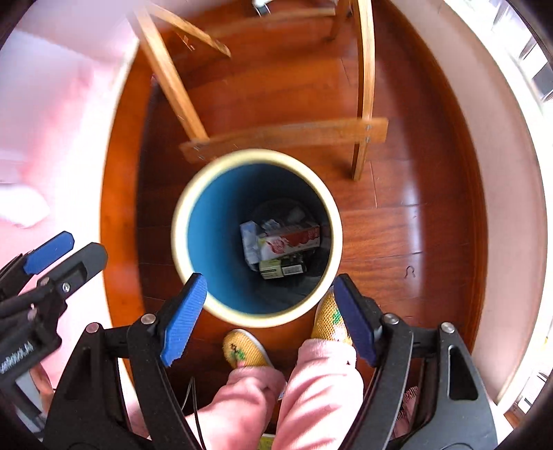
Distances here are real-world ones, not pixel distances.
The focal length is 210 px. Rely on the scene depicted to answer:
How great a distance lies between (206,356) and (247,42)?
107.9 centimetres

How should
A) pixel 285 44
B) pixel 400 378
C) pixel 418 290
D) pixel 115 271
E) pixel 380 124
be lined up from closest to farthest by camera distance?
pixel 400 378, pixel 380 124, pixel 115 271, pixel 418 290, pixel 285 44

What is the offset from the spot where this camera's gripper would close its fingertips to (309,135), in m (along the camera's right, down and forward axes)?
(0.065, -0.176, 0.210)

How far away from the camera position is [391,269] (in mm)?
466

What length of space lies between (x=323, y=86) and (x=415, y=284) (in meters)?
0.610

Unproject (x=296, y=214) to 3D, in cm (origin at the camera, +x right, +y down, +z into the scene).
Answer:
(5.7, -0.6, 45.9)

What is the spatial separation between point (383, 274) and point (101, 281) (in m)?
0.639

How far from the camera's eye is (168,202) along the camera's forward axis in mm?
600

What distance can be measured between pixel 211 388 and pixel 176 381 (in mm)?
153

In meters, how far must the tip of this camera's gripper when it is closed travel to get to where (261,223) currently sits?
0.346

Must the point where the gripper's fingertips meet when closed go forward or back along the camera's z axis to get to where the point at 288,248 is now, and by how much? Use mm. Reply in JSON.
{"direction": "forward", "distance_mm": 323}

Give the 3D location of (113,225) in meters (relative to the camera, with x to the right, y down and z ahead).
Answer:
(-0.332, 0.016, 0.364)

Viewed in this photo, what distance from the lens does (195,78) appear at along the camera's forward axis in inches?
24.15

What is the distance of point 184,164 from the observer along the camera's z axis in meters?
0.596

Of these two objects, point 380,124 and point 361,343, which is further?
point 380,124

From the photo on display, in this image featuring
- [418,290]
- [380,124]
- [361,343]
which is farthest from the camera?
[418,290]

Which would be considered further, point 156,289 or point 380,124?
point 156,289

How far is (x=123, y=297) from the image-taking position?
37.0 cm

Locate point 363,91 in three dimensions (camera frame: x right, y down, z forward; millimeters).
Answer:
(149, -202, 275)

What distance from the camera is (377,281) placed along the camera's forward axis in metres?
0.473

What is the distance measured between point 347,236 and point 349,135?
0.249m

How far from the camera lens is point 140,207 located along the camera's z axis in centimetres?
61.9

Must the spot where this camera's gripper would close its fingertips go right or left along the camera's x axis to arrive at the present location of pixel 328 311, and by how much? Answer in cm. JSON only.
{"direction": "right", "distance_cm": 13.0}

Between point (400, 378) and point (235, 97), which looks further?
point (235, 97)

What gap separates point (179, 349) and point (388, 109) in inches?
26.00

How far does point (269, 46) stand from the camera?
56.6 centimetres

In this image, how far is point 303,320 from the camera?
0.487 meters
